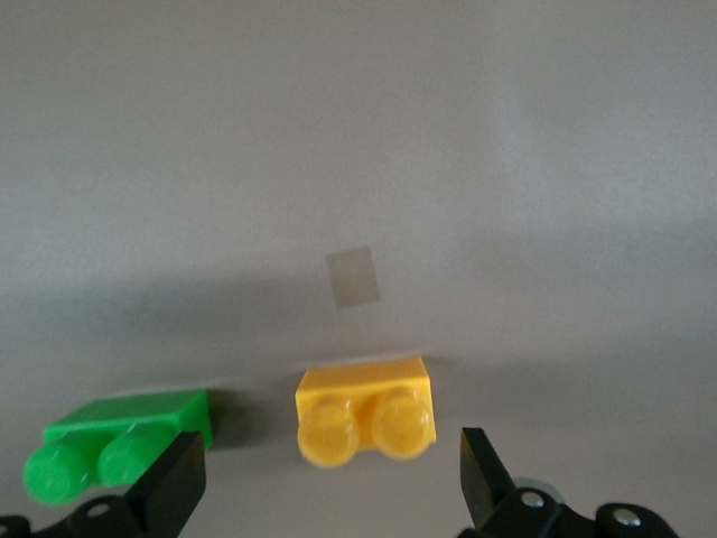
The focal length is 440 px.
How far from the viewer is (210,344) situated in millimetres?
232

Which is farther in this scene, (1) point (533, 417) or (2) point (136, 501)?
(1) point (533, 417)

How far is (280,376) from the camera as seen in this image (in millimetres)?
233

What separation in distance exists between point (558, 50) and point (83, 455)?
0.970ft

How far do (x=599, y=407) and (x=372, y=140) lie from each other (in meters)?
0.188

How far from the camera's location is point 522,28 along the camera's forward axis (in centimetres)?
22.2

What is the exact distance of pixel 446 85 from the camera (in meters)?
0.224

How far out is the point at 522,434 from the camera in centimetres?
23.4

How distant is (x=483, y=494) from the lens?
0.396ft

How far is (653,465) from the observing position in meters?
0.235

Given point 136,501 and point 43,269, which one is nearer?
point 136,501

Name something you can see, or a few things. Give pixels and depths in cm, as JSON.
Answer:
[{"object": "yellow block", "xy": [364, 413], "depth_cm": 19.5}, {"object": "green brick", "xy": [118, 441], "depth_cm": 18.5}]

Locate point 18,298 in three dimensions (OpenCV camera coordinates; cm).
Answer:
(-18.4, 1.3, 23.1)

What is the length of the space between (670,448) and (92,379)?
316mm

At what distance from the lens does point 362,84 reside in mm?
224

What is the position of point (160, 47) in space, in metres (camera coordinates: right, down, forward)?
(-0.104, -0.117, 0.223)

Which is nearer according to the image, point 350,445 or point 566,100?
point 350,445

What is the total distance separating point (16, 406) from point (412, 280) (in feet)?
0.739
